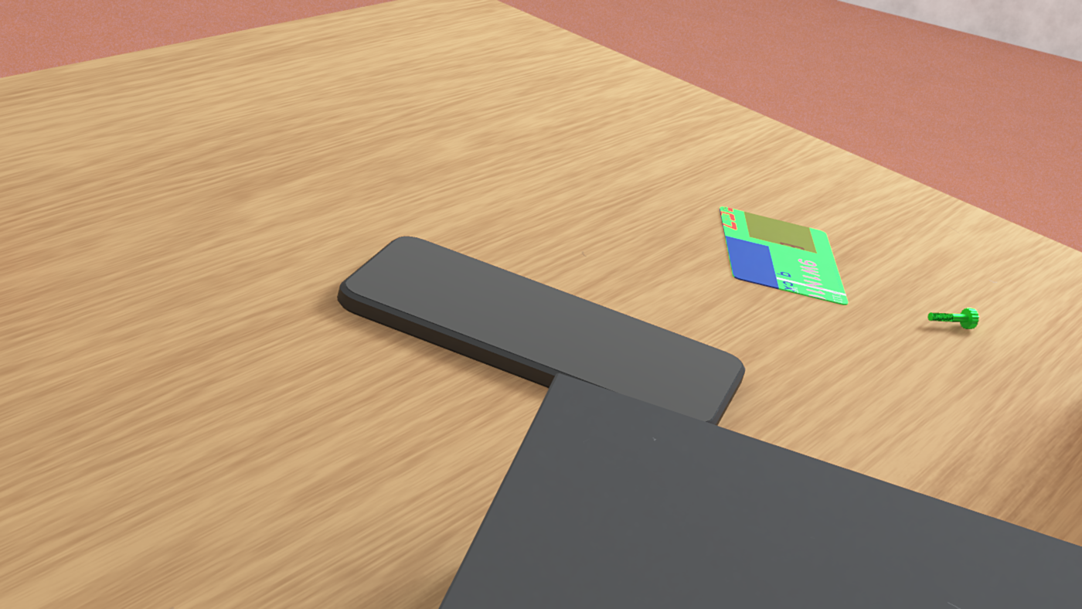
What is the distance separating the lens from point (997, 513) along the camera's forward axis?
736 millimetres

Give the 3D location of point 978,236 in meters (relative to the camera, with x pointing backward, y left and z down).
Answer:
(-1.016, -0.225, -0.035)

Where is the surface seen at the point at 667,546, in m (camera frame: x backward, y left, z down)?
(-0.524, -0.034, 0.064)

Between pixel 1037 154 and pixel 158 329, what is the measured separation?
305.7cm

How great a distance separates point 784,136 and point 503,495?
1.947 feet

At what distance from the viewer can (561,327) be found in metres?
0.766

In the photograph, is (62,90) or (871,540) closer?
(871,540)

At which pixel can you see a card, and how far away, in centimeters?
(781, 256), 91.6 centimeters

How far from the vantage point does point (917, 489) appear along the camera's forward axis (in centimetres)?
73.7

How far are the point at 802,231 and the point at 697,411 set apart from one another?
0.805 ft

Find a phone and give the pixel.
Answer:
[536,328]

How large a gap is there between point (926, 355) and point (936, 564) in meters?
0.312

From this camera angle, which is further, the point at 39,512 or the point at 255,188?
the point at 255,188

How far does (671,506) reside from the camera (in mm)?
544

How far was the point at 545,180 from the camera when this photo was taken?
928 mm

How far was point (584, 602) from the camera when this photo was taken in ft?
1.604

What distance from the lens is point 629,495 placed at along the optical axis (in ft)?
1.784

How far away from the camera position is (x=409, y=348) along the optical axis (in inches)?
28.89
